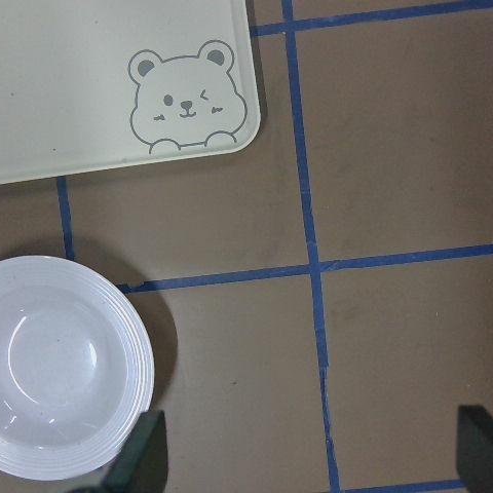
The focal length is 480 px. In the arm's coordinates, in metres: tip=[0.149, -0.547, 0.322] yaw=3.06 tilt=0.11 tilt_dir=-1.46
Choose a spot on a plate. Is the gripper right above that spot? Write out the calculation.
Plate: at (48, 367)
Going straight down, the gripper lands at: (293, 303)
Gap right in the picture ≈ -0.254 m
Gap up in the picture ≈ -0.061 m
Picture right, in the arm's axes = (cos(yaw), sin(yaw)) = (cos(3.06), sin(3.06)) = (-0.997, 0.082)
Picture up, in the arm's axes = (-sin(yaw), cos(yaw)) = (-0.082, -0.997)
Move = gap right * picture right + gap up * picture up = -0.254 * (-0.997, 0.082) + (-0.061) * (-0.082, -0.997) = (0.258, 0.040) m
Goal = tip + move = (0.149, -0.547) + (0.258, 0.040) = (0.407, -0.507) m
Distance to move = sqrt(0.258^2 + 0.040^2) = 0.261 m
Lined up (within 0.02 m)? 0.261 >= 0.02, so no
